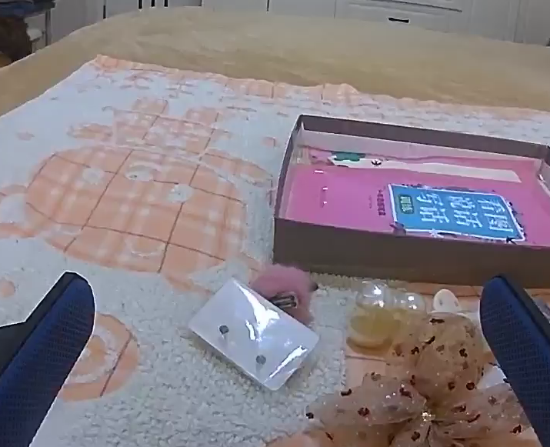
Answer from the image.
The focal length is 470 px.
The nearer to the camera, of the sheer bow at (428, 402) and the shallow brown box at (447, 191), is the sheer bow.
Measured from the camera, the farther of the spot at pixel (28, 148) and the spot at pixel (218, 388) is the spot at pixel (28, 148).
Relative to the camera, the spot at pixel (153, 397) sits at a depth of 0.222 metres.
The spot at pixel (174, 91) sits 0.663 metres from the camera.
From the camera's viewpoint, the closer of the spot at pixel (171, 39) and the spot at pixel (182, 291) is the spot at pixel (182, 291).
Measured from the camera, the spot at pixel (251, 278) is 0.328 metres away.
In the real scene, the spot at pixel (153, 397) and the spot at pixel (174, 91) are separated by 0.529 metres, point to point.
